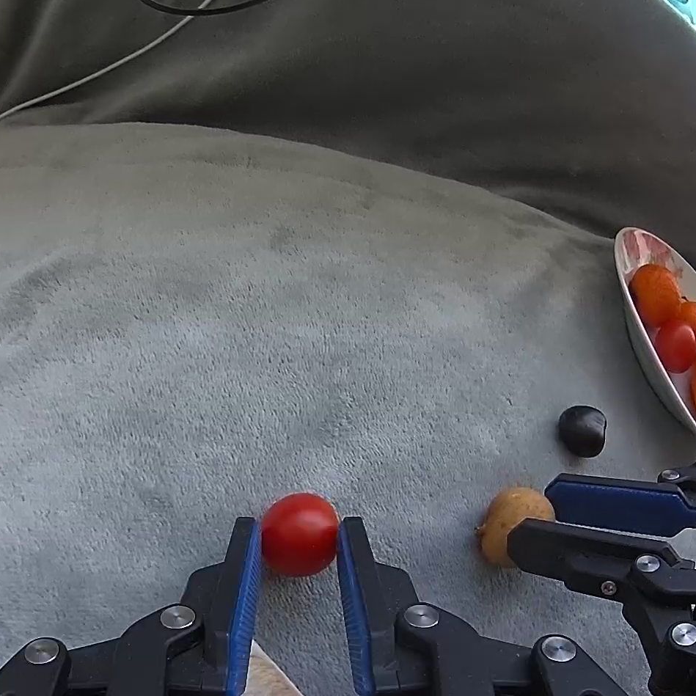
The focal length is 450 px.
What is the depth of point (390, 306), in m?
0.18
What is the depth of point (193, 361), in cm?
15.5
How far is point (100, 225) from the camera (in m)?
0.17
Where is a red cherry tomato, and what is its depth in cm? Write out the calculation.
Pixel: (298, 531)
Opposite edges: (299, 493), (299, 576)
Apparent span = 576 - 493 = 83 px
Real span: about 2.4 cm
Depth = focal length * real span / apparent span = 450 * 2.4 / 83 = 13.0 cm
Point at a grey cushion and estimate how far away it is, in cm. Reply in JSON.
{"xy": [505, 61], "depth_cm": 18.4}
